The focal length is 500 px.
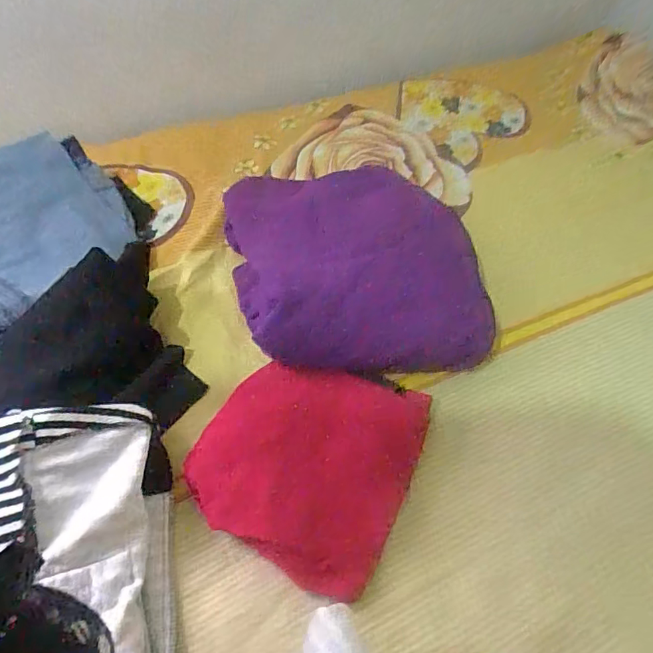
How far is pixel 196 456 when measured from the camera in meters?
0.454

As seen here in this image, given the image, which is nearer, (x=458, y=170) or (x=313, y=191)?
(x=313, y=191)

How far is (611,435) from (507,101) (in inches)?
24.04

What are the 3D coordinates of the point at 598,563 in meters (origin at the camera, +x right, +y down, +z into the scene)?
(0.236, 0.206, 0.441)

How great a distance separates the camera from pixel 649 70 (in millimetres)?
892

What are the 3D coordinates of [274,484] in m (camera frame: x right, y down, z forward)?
(-0.045, 0.136, 0.435)

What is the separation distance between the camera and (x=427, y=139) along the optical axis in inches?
31.35

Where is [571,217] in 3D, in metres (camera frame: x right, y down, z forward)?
(0.386, -0.172, 0.796)

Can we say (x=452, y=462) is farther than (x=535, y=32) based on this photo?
No

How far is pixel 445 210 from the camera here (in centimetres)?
60.1

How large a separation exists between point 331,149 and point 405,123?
0.406 feet

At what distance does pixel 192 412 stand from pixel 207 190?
1.237 feet

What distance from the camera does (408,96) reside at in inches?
33.56

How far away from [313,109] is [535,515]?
701mm

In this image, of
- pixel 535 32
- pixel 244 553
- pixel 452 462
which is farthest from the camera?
pixel 535 32

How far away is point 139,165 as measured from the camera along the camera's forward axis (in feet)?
2.463

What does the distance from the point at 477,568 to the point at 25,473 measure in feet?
1.275

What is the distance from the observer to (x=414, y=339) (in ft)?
1.782

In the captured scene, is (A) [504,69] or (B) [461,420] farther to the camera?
(A) [504,69]

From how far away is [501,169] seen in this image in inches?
30.71

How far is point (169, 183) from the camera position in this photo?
2.382ft

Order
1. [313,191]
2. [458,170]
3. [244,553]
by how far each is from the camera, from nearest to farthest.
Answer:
[244,553]
[313,191]
[458,170]

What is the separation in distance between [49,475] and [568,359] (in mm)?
530
